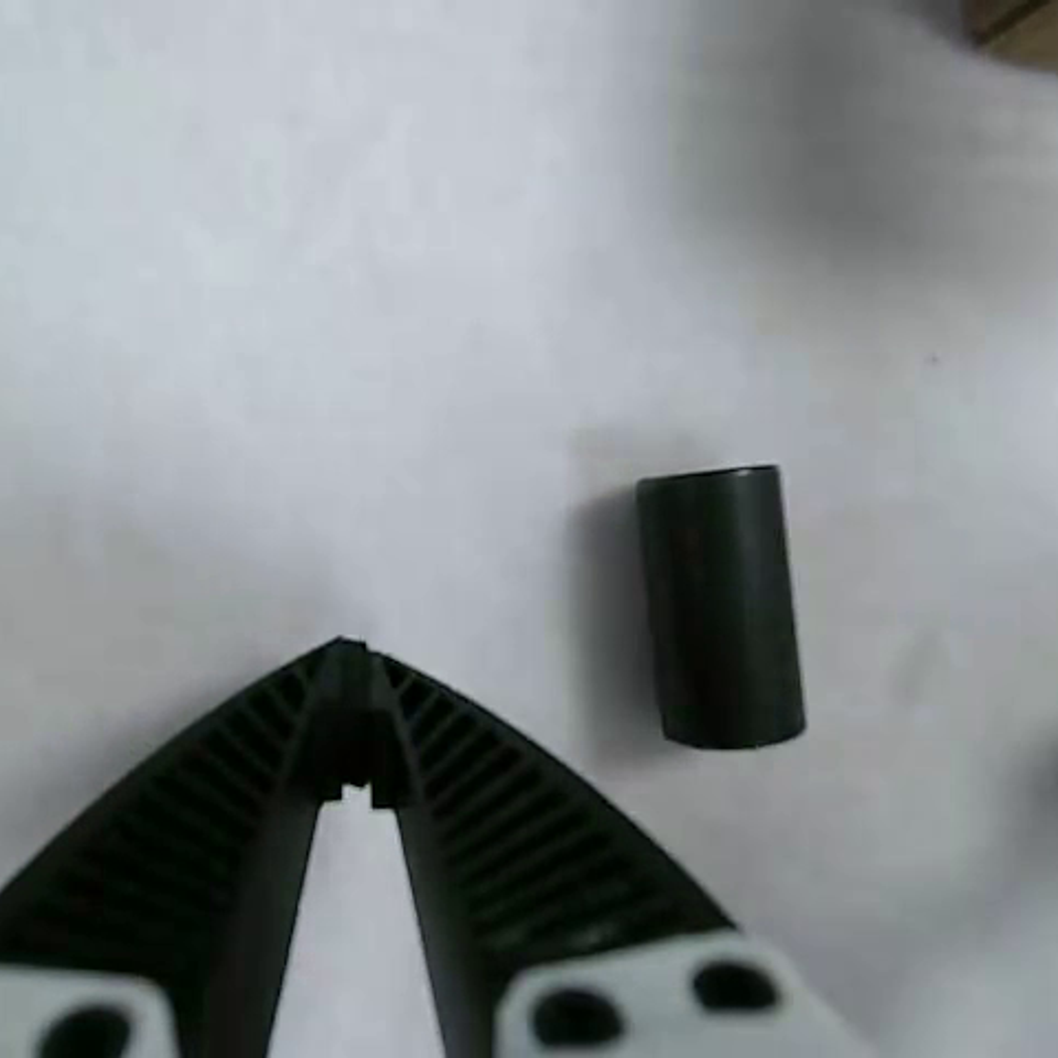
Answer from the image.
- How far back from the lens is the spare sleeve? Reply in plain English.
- Somewhere near 4.9 inches.
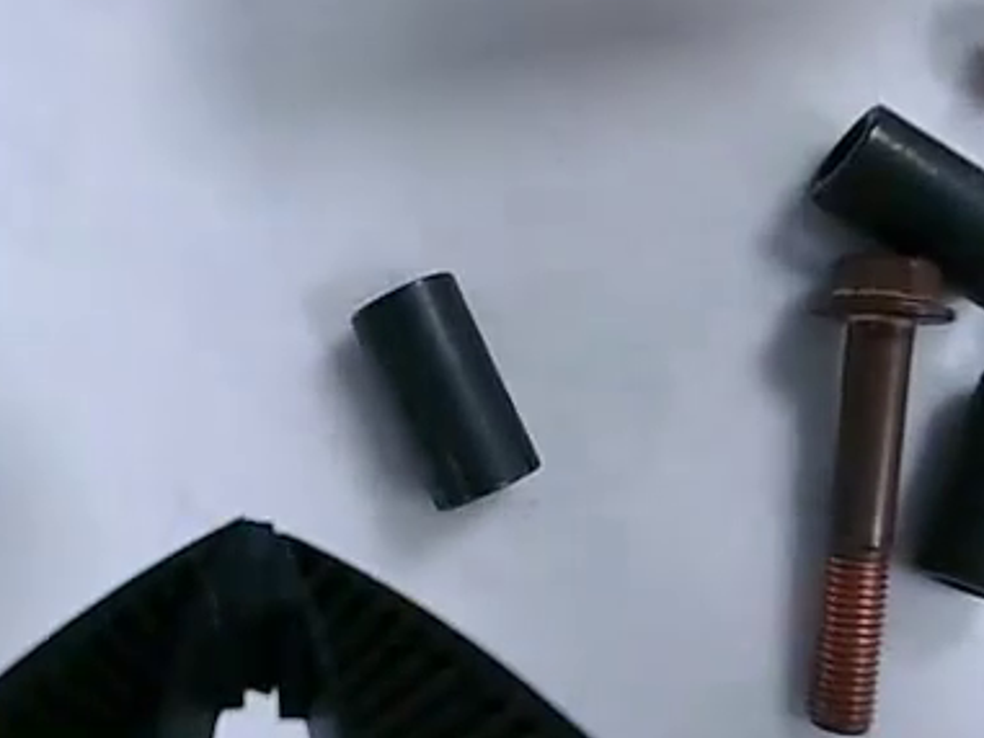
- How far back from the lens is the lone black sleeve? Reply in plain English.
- Somewhere near 7.1 inches.
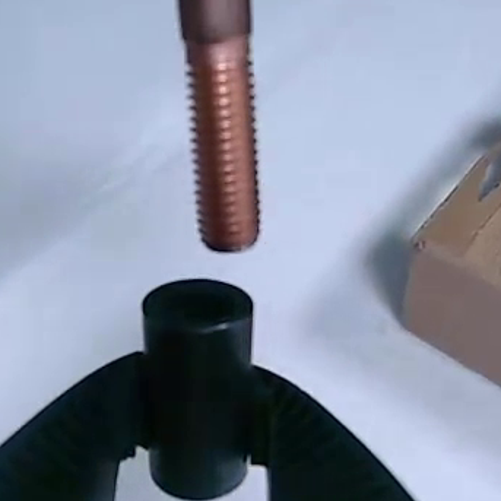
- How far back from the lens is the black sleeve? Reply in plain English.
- Somewhere near 5.0 inches.
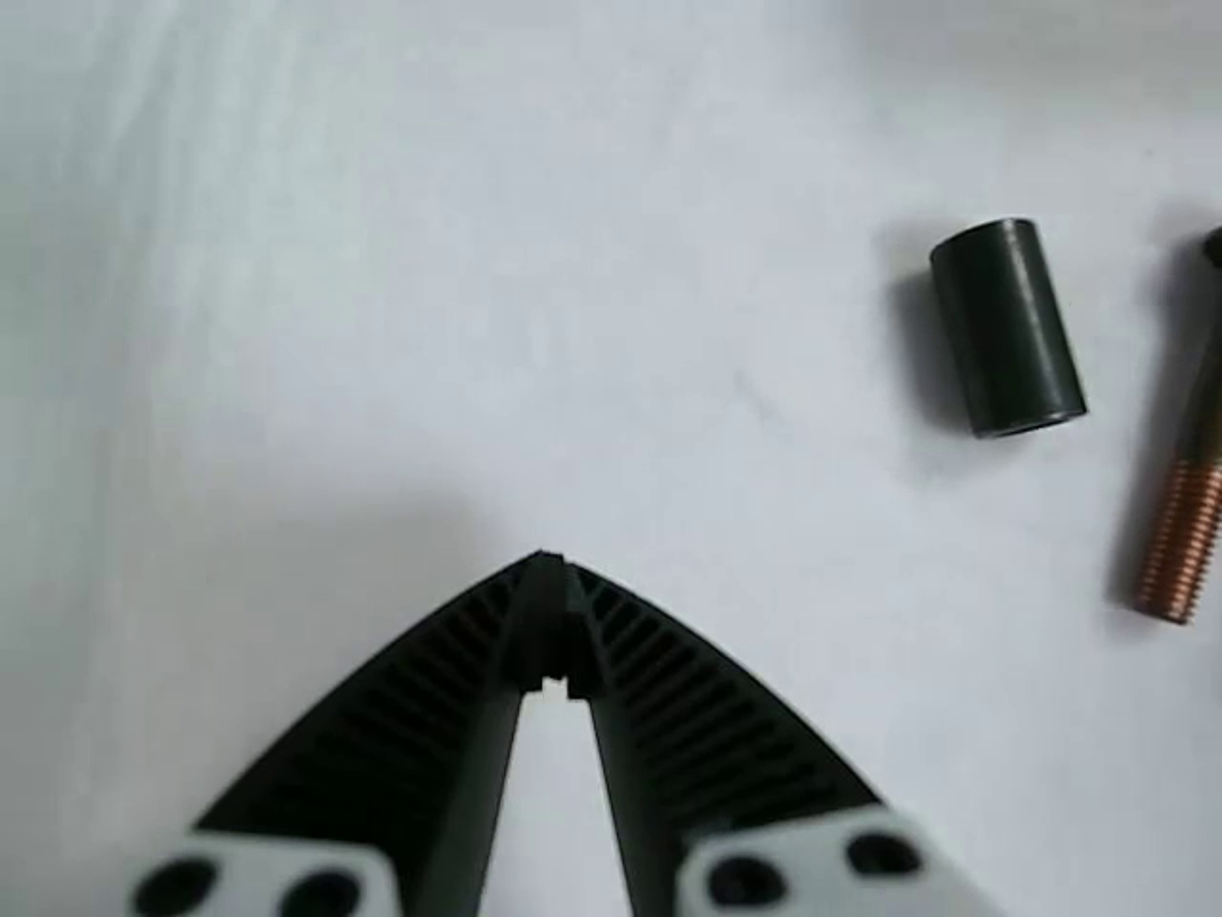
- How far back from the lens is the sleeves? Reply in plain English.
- Somewhere near 5.7 inches.
